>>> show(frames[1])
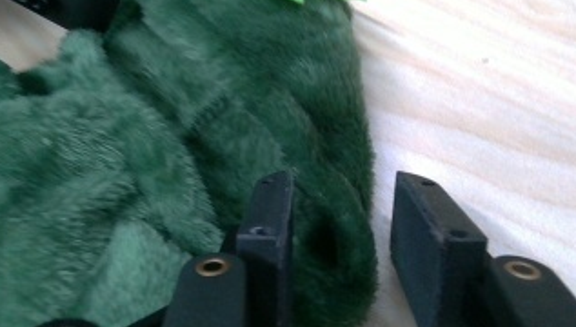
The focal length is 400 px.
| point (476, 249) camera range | 0.066 m. |
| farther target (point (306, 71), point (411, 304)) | Point (306, 71). |
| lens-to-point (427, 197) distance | 0.081 m. |
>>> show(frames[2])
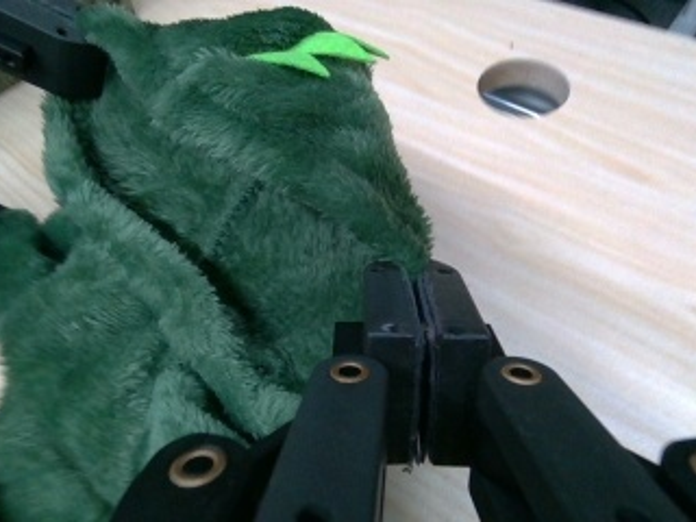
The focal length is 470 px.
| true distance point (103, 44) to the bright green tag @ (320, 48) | 0.056 m. |
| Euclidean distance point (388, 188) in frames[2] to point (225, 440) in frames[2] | 0.070 m. |
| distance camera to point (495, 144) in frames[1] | 0.124 m. |
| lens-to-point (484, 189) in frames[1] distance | 0.118 m. |
